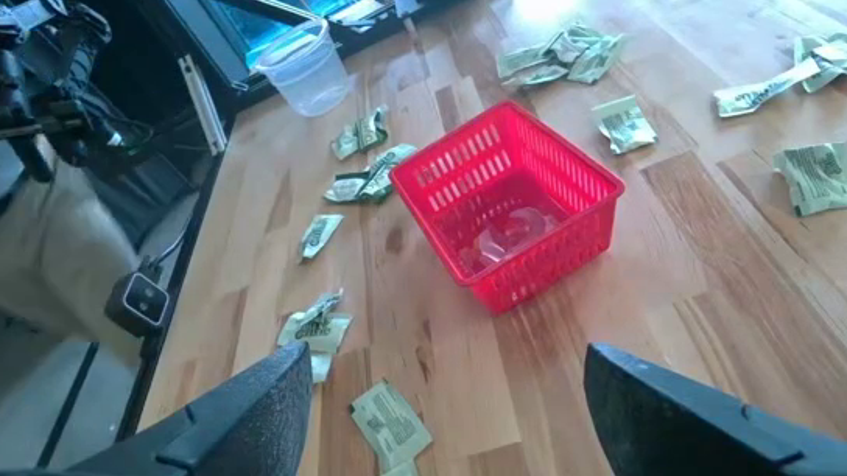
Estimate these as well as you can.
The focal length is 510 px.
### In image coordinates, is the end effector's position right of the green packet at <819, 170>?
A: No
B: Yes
A: No

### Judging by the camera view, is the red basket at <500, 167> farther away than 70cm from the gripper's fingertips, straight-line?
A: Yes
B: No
B: No

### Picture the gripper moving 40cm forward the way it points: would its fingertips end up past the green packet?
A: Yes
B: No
A: Yes

